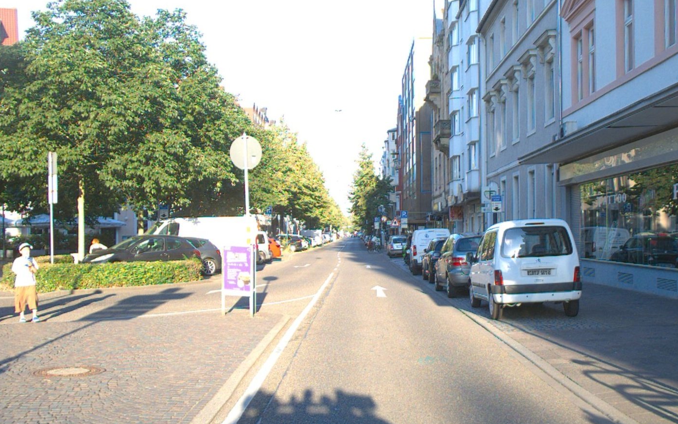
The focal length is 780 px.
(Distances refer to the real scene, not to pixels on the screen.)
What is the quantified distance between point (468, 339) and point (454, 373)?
322 cm

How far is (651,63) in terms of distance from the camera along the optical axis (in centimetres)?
1797

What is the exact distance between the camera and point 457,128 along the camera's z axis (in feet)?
166

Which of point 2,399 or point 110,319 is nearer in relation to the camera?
point 2,399

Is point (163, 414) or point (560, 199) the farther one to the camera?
point (560, 199)

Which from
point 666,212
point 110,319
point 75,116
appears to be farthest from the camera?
point 75,116

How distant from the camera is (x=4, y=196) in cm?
3457

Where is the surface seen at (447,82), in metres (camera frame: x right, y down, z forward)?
(8.00, -9.10, 57.89)

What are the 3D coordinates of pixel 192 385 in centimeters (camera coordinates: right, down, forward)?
(-149, 169, 805)

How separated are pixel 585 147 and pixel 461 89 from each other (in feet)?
94.3

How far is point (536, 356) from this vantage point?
10290mm

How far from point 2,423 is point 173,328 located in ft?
20.7

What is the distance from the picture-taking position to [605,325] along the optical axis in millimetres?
12984

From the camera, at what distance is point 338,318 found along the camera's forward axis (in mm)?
15176

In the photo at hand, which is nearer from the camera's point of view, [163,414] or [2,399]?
[163,414]

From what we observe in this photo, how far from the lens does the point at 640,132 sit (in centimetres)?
1779

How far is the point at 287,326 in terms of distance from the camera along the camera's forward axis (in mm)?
13584

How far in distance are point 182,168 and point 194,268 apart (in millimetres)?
5289

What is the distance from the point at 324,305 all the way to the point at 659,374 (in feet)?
34.3

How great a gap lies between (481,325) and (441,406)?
23.5 feet

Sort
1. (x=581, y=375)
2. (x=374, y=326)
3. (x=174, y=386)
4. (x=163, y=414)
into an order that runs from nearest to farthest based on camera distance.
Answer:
(x=163, y=414) → (x=174, y=386) → (x=581, y=375) → (x=374, y=326)

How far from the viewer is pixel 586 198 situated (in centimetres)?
2546

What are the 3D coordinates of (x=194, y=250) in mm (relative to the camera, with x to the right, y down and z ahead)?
(-4958, 1255, 27247)
